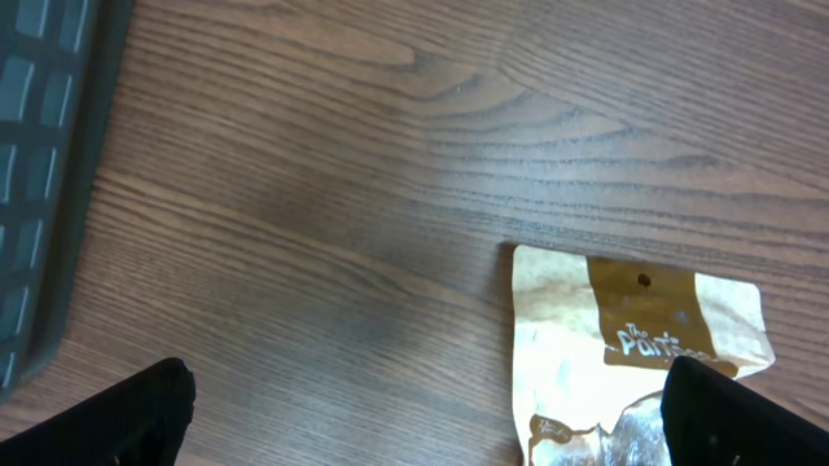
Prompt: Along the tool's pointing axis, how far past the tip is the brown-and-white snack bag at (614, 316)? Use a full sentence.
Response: The approach-axis offset between the TCP and the brown-and-white snack bag at (614, 316) is 4.9 in.

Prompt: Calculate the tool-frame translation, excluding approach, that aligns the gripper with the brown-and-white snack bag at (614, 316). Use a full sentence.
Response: To line the gripper up with the brown-and-white snack bag at (614, 316) in its own frame, it should move 4.5 in to the right and 3.0 in down.

